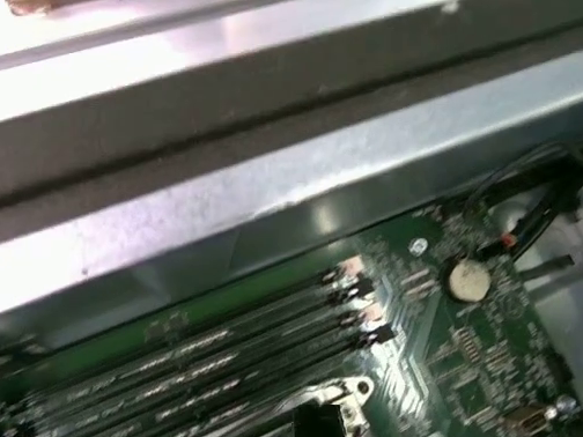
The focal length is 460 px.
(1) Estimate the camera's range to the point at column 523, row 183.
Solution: Roughly 0.26 metres.
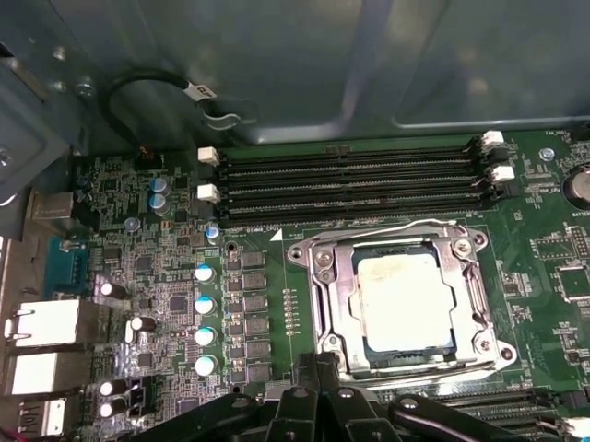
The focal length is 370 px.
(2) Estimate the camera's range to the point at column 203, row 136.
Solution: Roughly 0.19 metres.
